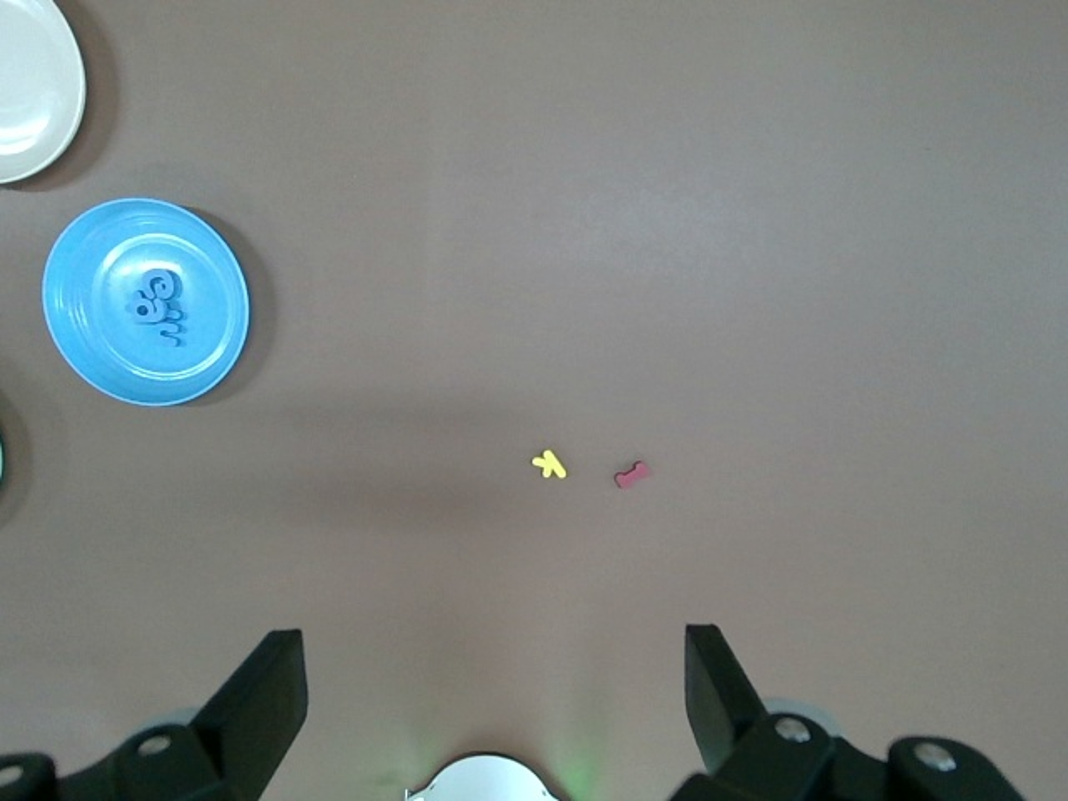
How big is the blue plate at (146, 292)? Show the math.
Physical size: about 19.8 cm
Edge pixels: (145, 199), (145, 404)
Size in pixels = 404 - 199 = 205 px
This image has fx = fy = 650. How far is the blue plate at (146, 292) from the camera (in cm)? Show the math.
Depth = focal length * physical size / size in pixels = 650 * 19.8 / 205 = 62.8 cm
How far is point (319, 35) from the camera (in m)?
0.60
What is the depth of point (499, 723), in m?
0.72
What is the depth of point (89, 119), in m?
0.61
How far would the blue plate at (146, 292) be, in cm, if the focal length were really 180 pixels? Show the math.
Depth = focal length * physical size / size in pixels = 180 * 19.8 / 205 = 17.4 cm
